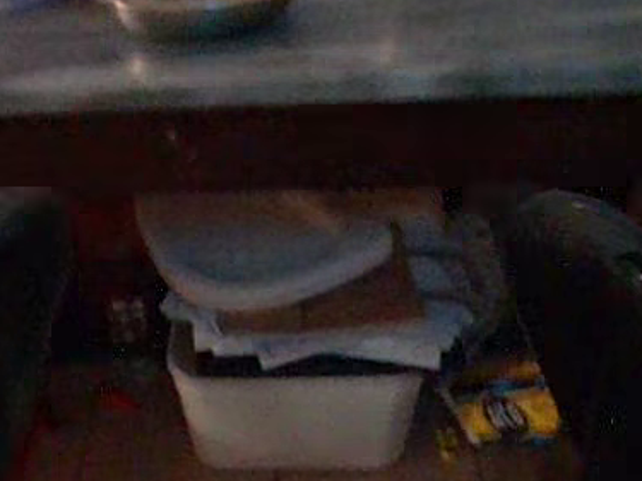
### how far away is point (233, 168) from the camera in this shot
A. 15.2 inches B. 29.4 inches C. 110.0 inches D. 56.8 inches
A.

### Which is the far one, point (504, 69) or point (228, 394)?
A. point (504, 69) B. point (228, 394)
B.

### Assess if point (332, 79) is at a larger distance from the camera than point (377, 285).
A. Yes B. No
B.

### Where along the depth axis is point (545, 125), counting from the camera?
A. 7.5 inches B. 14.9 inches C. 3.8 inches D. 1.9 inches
B.

